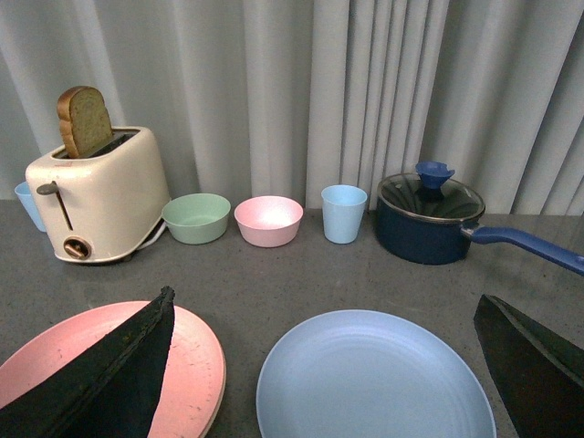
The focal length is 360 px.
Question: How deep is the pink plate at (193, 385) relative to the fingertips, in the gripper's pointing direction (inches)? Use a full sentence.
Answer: Along the tool axis, the pink plate at (193, 385) sits beyond the tool tip by 6.5 inches.

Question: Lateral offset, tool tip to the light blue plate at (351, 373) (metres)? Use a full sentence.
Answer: Relative to the jaws, the side-to-side position of the light blue plate at (351, 373) is 0.057 metres to the right.

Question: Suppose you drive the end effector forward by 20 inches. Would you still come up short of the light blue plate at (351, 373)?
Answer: No

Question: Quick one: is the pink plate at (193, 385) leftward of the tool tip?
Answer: Yes

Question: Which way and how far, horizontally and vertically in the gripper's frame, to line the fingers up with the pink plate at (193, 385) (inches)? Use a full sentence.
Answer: The alignment correction needed for the pink plate at (193, 385) in gripper coordinates is 4.4 inches to the left and 10.4 inches down.

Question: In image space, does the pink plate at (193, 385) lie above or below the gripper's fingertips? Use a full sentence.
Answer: In the shot, the pink plate at (193, 385) is below the gripper's fingertips.

